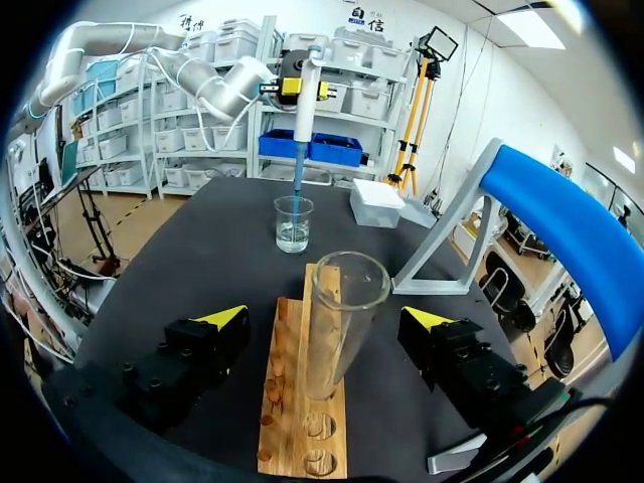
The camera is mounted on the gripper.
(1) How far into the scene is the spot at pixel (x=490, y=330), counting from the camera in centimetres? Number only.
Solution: 26.0
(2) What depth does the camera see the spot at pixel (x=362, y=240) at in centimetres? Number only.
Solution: 43.2
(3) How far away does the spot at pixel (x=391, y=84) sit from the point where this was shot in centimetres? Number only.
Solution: 155.0
